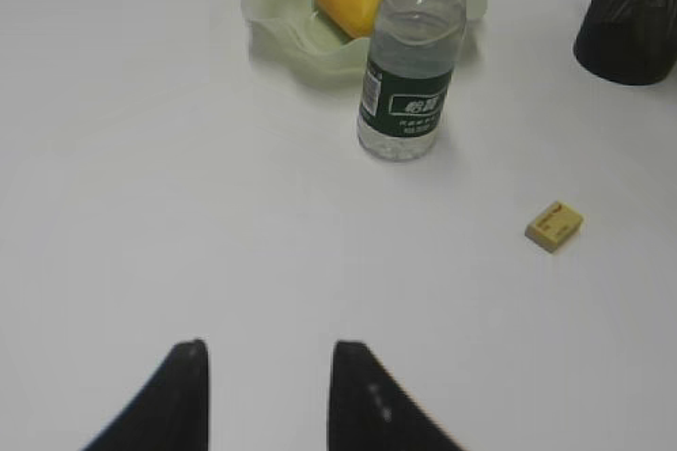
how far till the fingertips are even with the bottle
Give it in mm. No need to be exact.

About 328 mm.

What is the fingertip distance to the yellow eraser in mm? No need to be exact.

About 375 mm.

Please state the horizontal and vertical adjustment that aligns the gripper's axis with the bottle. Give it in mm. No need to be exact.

98 mm right, 36 mm up.

